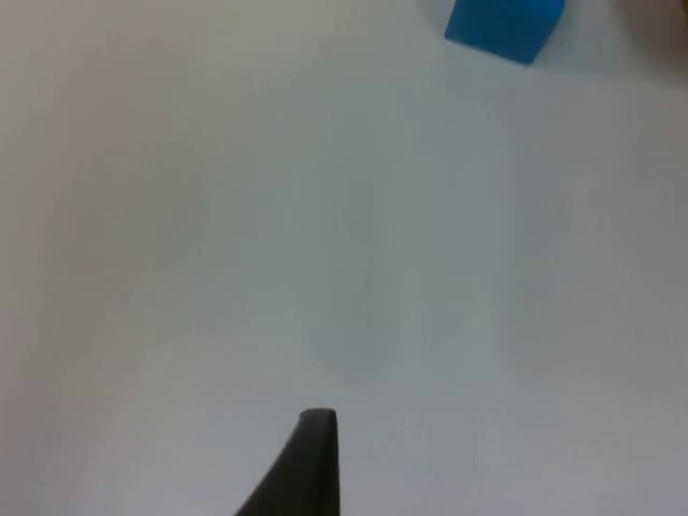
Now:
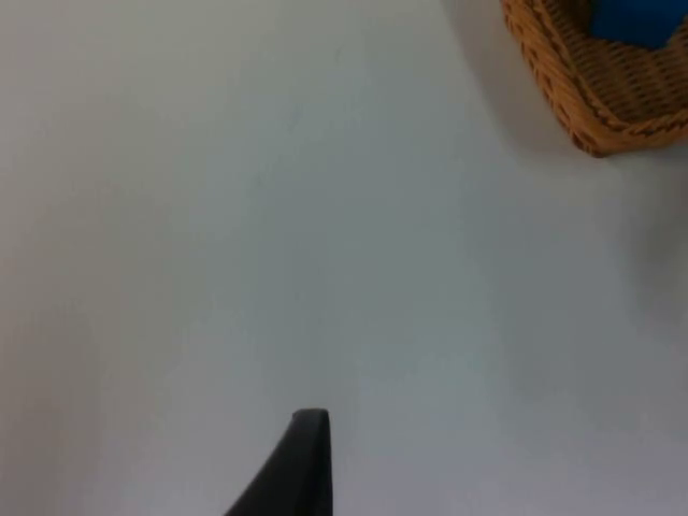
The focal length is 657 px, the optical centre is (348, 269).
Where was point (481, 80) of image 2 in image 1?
out of view
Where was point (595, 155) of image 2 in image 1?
out of view
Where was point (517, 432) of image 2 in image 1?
[592, 374]
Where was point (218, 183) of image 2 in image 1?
[282, 46]
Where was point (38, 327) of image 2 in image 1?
[68, 192]
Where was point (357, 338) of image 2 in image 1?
[424, 247]
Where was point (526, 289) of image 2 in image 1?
[627, 214]
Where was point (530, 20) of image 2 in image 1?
out of view
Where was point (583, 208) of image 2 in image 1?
out of view
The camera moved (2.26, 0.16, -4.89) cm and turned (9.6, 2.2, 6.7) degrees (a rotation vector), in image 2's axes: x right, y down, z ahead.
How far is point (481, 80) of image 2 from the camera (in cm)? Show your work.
Same point in image 1: out of view, so can't triangulate
Depth by eye ≈ 44.6 cm
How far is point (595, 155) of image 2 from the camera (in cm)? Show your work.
Same point in image 1: out of view, so can't triangulate
Depth by eye ≈ 42.4 cm
